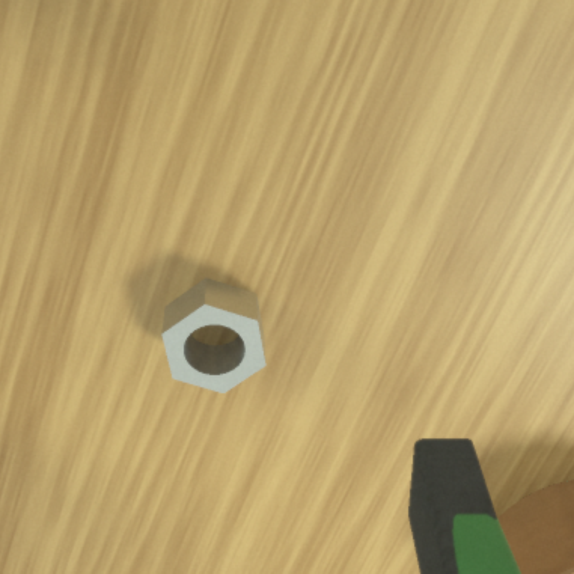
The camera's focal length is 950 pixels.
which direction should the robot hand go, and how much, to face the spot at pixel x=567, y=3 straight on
2.6 inches right / 2.0 inches up.
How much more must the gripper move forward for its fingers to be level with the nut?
Around 2.4 inches.
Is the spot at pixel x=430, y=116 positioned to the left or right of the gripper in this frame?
Right.
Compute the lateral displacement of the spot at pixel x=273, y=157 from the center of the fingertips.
0.6 inches right.
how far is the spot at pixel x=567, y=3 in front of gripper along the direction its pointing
Around 2.6 inches.
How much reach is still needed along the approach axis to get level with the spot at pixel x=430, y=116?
Around 2.6 inches.
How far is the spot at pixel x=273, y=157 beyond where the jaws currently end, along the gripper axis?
Around 2.6 inches.
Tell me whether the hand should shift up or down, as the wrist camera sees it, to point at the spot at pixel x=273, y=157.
Up.
